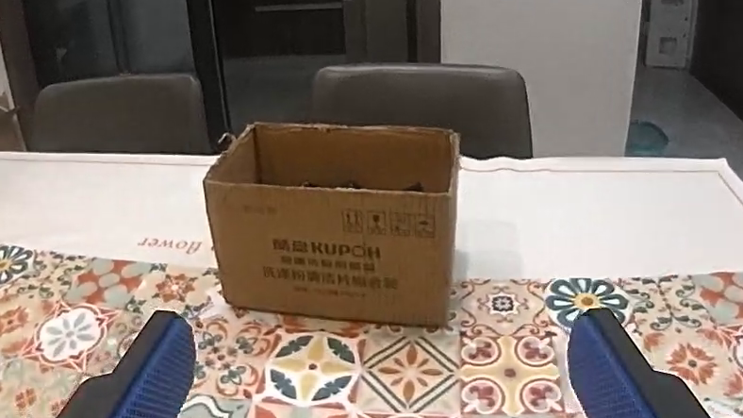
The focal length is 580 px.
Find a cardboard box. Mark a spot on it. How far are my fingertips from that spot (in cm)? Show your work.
Where the fingertips would meet: at (385, 318), depth ≈ 12.9 cm
Cardboard box: at (326, 222), depth ≈ 51.5 cm
Forward = object depth − fingertip depth = 51.5 − 12.9 = 38.6 cm
Right of the fingertips ≈ -4.9 cm
Down from the fingertips ≈ 2.0 cm
Distance = √(forward² + right² + down²) = √(38.6² + (-4.9)² + 2.0²) = 39.0 cm
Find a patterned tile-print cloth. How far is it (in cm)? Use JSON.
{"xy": [463, 417], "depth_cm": 45.4}
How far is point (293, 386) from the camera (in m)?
0.493
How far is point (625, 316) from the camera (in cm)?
54.9
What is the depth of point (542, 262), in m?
0.642
